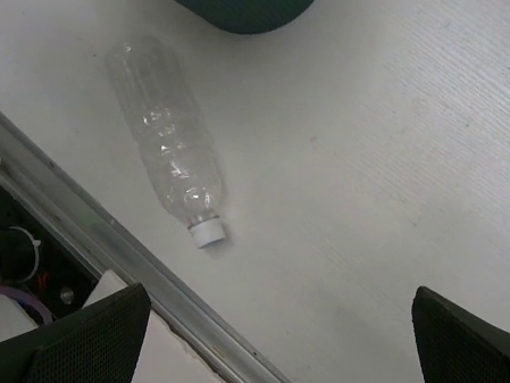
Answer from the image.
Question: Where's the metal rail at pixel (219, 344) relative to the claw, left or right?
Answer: left

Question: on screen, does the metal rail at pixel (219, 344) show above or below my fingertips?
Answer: below

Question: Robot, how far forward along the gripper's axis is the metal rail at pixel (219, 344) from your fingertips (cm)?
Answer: 13.1

